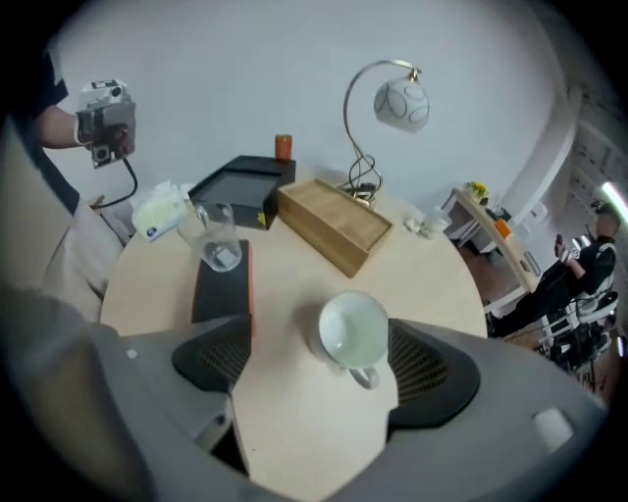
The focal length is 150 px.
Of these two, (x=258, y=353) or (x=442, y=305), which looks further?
(x=442, y=305)

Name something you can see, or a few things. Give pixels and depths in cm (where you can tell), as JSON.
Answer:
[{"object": "white mug", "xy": [353, 331]}, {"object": "dark slab", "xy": [224, 284], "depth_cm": 20.1}, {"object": "round table", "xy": [294, 431]}, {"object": "clear glass cup", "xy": [218, 240]}]

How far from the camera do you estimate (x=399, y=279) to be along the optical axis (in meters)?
0.286

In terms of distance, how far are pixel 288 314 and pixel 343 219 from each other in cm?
19.2

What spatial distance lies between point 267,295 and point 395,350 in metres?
0.209

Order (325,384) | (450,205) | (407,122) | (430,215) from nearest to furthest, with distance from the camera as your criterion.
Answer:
1. (325,384)
2. (407,122)
3. (430,215)
4. (450,205)

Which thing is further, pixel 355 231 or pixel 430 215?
pixel 430 215

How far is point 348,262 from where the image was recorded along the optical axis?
0.255 metres

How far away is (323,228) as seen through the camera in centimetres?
26.2

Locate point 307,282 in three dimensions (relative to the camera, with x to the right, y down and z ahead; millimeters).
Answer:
(-13, 62, 260)

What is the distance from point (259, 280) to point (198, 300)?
0.103 m

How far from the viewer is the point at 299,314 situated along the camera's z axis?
222 mm

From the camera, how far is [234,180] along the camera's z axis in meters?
0.341

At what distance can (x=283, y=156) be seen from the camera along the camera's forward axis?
1.413ft

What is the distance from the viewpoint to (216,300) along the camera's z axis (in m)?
0.184

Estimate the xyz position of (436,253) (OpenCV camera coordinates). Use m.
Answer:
(0.346, 0.015, 0.354)

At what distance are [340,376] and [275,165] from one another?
1.654 feet

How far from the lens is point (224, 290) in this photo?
196 millimetres
